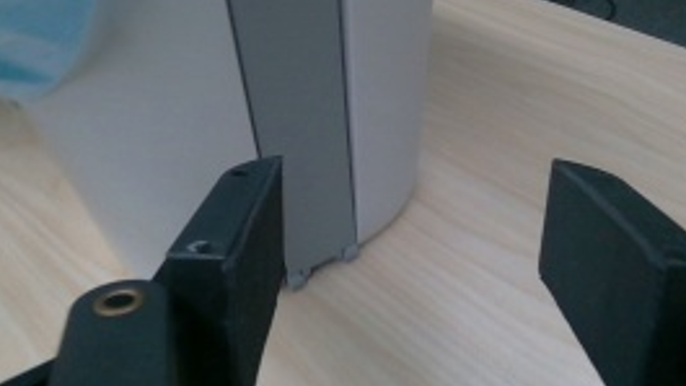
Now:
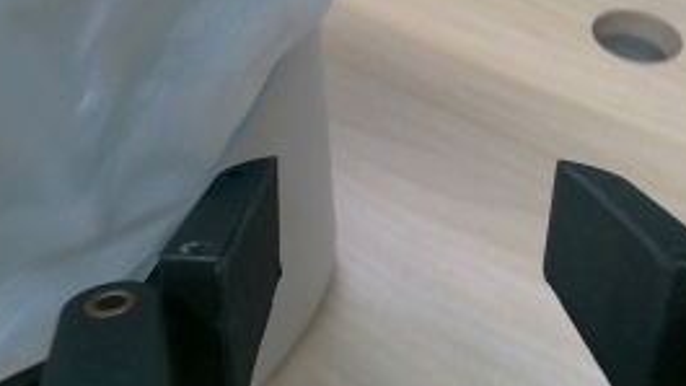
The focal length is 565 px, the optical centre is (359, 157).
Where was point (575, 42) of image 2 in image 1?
[684, 155]
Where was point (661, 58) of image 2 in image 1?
out of view
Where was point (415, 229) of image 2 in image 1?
[534, 345]
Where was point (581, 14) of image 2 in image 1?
out of view
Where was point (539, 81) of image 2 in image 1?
[650, 194]
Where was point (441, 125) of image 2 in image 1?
hidden
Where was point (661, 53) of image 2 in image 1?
out of view
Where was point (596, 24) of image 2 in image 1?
out of view
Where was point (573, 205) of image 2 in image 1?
on the gripper
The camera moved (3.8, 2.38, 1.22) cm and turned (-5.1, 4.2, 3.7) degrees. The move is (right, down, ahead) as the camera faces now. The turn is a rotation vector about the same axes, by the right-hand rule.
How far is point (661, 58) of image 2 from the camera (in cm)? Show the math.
Same point in image 1: out of view, so can't triangulate
Estimated depth: about 32.3 cm
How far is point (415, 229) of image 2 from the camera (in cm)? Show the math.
Same point in image 1: (534, 345)
Lens distortion: small
With the camera's turn undone = (534, 345) rotated by (5.1, -4.2, -3.7) degrees = (496, 278)
Shift in x = 496 - 415 = 81 px
Pixels from centre = 496 - 359 = 137 px
Depth = (focal length * move right - pixels from centre * move ahead) / shift = (565 * 3.8 - 137 * 1.22) / 81 = (2147 - 167.14) / 81 = 1979.86 / 81 = 24.4 cm
